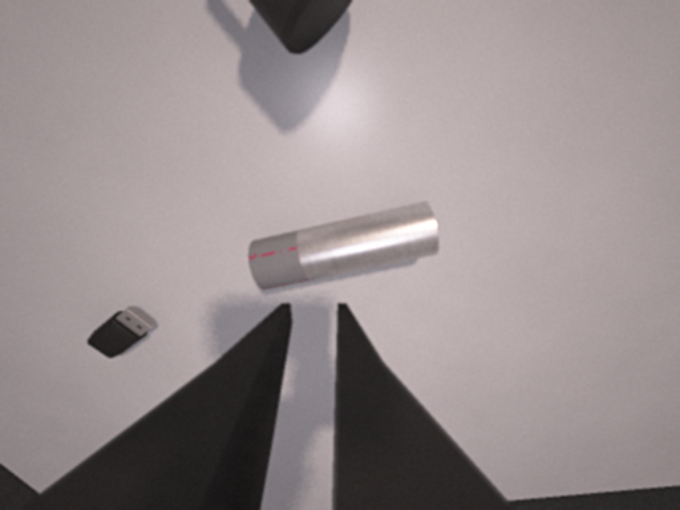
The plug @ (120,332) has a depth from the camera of thirteen centimetres.
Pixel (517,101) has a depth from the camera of ten centimetres.
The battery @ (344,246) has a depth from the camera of ten centimetres.
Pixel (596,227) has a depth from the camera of twelve centimetres.
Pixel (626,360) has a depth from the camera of fifteen centimetres.
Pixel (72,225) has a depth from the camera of twelve centimetres.
